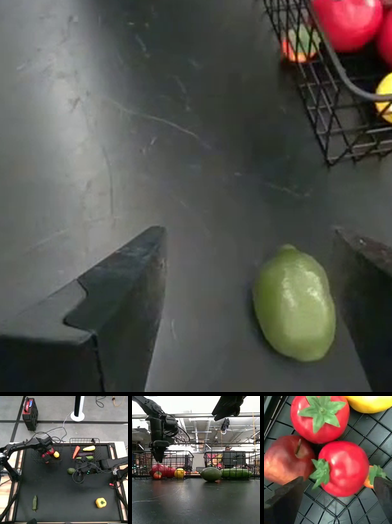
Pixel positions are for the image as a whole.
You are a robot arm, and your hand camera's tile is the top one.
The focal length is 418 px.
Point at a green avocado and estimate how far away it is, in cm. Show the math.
Pixel: (295, 303)
Opposite edges: (279, 249), (307, 361)
Span in the image = √((307 - 279)² + (361 - 249)²) = 115 px
Physical span ≈ 7.5 cm
Depth = focal length · physical span / span in the image = 418 · 7.5 / 115 = 27.3 cm
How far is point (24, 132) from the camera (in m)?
0.37
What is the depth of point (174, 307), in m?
0.30
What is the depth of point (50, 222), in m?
0.33
